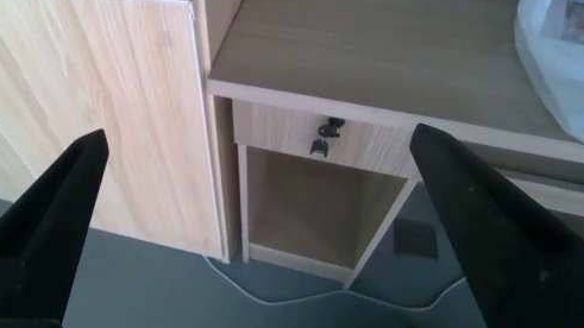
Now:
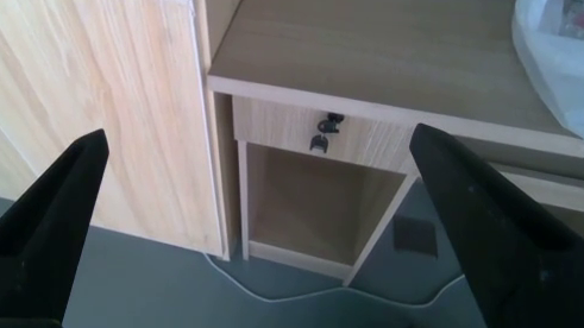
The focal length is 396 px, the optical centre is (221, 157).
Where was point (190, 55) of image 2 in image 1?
[190, 58]
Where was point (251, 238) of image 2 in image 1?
[251, 241]
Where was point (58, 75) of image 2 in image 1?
[57, 78]
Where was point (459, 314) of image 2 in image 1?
[460, 317]
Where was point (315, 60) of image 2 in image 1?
[316, 63]
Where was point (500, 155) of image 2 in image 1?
[503, 160]
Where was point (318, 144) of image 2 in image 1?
[318, 148]
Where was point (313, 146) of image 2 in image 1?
[313, 150]
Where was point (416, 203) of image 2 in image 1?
[417, 206]
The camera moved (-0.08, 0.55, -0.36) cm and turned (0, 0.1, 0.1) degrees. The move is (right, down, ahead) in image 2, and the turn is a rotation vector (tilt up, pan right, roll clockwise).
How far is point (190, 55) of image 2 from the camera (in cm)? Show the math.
Match in image 1: (190, 58)
Lens distortion: small
Corrected for the turn = (190, 58) rotated by (0, -0.1, -0.1) degrees = (189, 58)
Shift in y = 58 − 55 = 3 px, too small to triangulate
Depth ≈ 49.5 cm
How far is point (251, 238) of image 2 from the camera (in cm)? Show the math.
Match in image 1: (251, 241)
Lens distortion: small
Corrected for the turn = (251, 241) rotated by (0, -0.1, -0.1) degrees = (250, 241)
Shift in y = 241 − 238 = 3 px, too small to triangulate
Depth ≈ 98.6 cm
